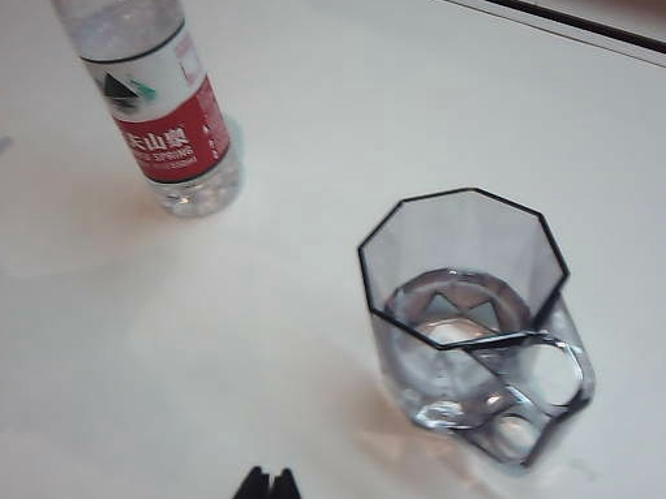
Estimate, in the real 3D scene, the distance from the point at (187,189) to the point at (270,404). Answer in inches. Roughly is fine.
6

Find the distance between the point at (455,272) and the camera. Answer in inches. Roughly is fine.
11

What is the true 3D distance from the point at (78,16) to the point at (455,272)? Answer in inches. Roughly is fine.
9

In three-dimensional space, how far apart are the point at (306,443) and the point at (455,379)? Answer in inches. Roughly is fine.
4

